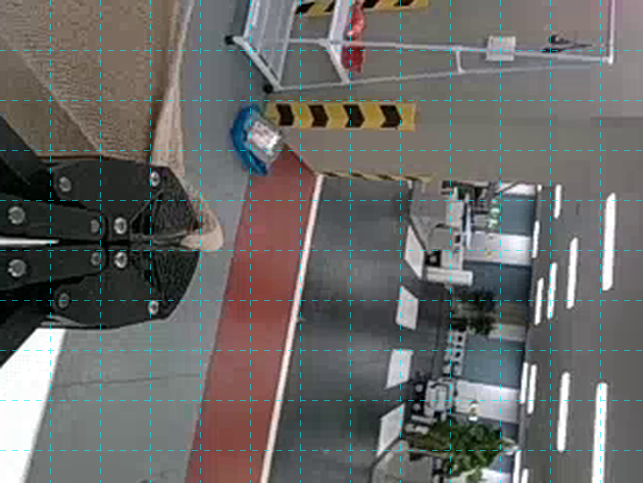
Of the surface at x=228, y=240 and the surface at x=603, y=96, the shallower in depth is the surface at x=603, y=96.
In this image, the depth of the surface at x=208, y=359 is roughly 2.10 m.
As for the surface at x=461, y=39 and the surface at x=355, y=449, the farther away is the surface at x=355, y=449.
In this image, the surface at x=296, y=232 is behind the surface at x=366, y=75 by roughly 0.80 m.
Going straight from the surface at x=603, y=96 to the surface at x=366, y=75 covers 1.04 m.
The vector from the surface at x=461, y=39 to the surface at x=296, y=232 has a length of 1.50 m.
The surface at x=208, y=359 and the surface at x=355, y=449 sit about 3.44 m from each other.
